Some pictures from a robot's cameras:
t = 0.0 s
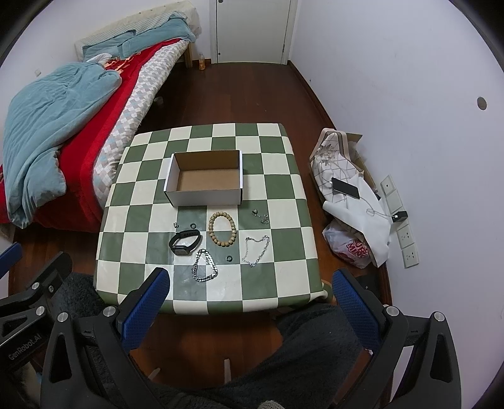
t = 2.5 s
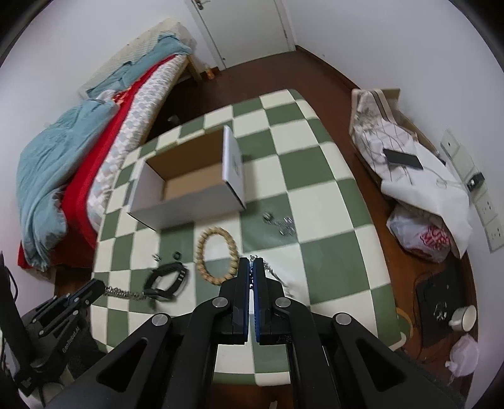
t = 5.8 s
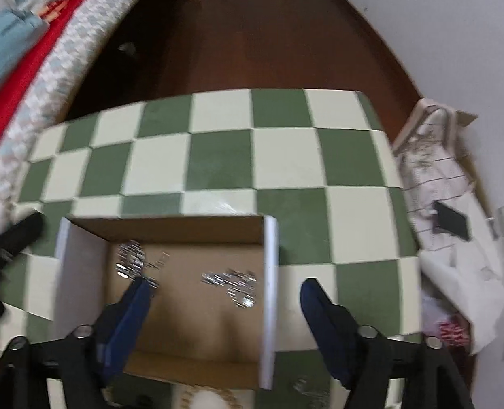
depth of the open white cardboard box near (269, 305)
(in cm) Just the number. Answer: 15.0
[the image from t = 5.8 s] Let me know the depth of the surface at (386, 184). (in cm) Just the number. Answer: 25.9
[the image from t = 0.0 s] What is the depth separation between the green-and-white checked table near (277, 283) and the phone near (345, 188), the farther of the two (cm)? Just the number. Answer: 42.1
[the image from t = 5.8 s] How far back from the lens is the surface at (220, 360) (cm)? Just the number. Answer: 19.6
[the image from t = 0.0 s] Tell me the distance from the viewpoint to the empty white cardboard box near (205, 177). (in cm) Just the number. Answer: 51.6
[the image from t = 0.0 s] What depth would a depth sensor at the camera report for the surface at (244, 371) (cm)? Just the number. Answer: 63.5
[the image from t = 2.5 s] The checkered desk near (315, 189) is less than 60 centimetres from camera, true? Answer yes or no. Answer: yes
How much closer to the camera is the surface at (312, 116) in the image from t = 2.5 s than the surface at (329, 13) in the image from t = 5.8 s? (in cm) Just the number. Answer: 86.9
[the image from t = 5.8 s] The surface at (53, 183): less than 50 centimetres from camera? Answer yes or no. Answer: yes
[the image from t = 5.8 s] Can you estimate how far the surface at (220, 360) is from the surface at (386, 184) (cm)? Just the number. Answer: 25.4
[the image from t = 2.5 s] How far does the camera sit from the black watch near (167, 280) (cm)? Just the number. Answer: 27.4
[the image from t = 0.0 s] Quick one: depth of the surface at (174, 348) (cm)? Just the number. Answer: 65.6
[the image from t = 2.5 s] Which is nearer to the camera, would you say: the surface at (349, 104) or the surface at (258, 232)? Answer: surface at (258, 232)
